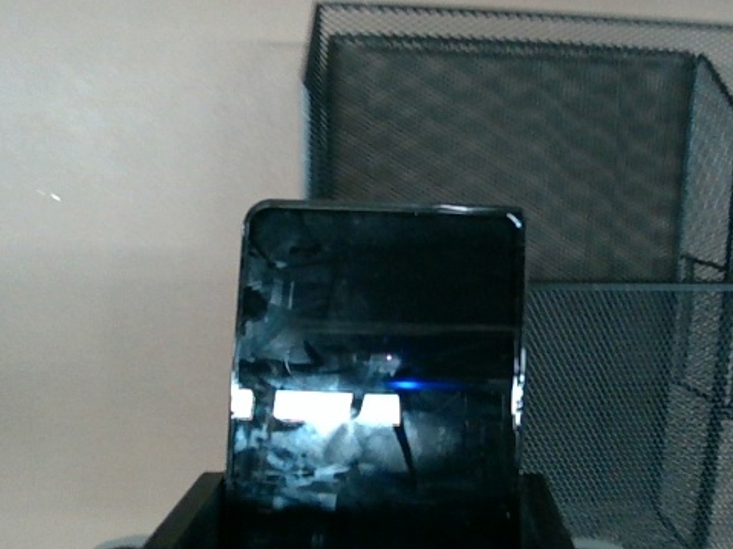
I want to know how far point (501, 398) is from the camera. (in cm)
14.1 centimetres.
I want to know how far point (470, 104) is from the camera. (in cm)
37.6 centimetres.
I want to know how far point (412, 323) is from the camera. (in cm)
14.4 centimetres.
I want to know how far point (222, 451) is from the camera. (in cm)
40.9 centimetres.
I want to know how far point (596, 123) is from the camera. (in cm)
37.8 centimetres.
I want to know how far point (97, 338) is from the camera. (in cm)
39.7 centimetres.
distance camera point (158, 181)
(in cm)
38.4 centimetres.
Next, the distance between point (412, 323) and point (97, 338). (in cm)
31.4 centimetres.
